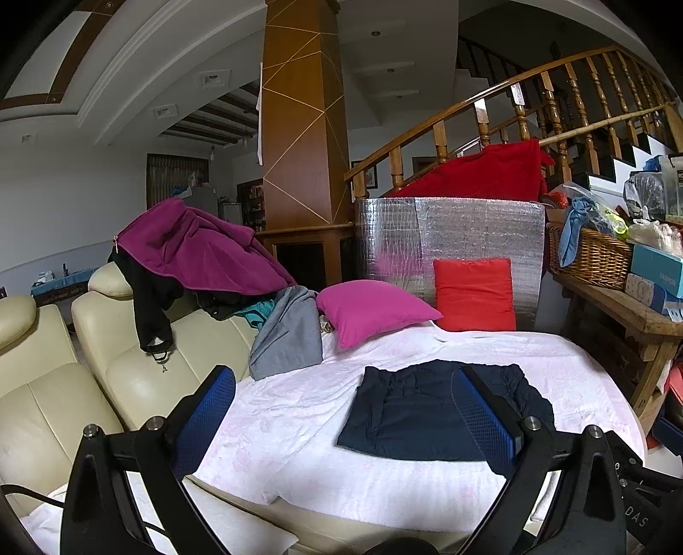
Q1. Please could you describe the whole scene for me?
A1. The view shows a home interior with cream leather seating, part of it covered by a pale sheet holding cushions and a folded dark garment. More clothes are piled on the seating to the left, and a wooden-railed staircase rises behind on the right. A wicker basket and boxes sit on a wooden table at the right, and black gripper arms with blue pads reach in from the bottom.

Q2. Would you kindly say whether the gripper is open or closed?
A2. The gripper jaws are open, with a wide gap between them.

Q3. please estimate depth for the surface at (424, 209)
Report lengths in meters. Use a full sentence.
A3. The estimated depth of the surface at (424, 209) from the camera is 1.199 m.

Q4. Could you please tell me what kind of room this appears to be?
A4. A living room

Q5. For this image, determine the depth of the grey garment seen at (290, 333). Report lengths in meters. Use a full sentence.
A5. By my estimate, the grey garment seen at (290, 333) is 0.929 m from the camera.

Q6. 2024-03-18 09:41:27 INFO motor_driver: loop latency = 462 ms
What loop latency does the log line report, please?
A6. 462 ms

